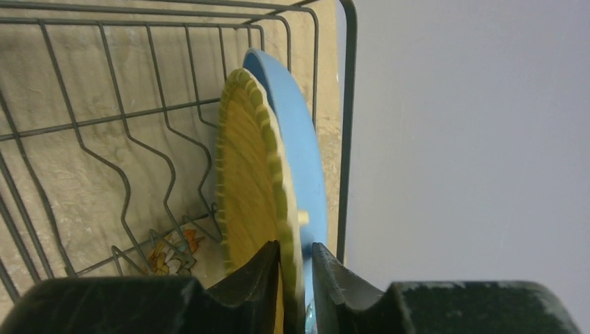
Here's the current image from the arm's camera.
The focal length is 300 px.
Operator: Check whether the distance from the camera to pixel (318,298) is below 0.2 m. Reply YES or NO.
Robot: YES
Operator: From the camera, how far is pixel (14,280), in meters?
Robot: 0.217 m
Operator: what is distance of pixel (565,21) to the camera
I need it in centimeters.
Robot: 25.5 cm
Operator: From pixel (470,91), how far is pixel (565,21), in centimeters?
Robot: 9.2 cm
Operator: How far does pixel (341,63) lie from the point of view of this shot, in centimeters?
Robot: 41.5 cm
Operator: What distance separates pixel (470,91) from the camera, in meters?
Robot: 0.328 m
